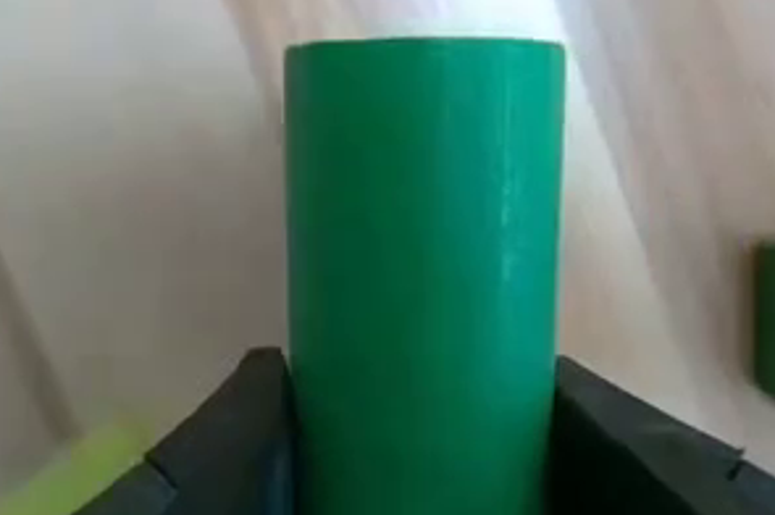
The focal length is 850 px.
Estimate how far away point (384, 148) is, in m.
0.081
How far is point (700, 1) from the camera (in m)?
0.122
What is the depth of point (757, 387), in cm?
12.9
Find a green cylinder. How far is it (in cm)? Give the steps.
Pixel: (424, 116)
Endpoints: (292, 337), (553, 337)
Size in the image = 553 − 292 = 261 px
Physical size ≈ 2.7 cm
Distance = focal length × physical size / size in the image = 850 × 2.7 / 261 = 8.8 cm
